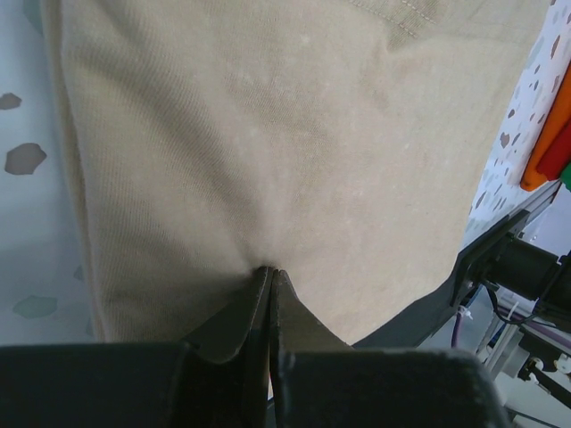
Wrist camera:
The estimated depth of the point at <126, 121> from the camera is 8.1 centimetres.
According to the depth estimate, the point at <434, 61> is 15.8 centimetres from the camera.
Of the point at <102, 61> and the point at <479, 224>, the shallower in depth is the point at <102, 61>.
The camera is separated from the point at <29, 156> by 7.7 centimetres.
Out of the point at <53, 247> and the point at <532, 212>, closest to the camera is the point at <53, 247>.
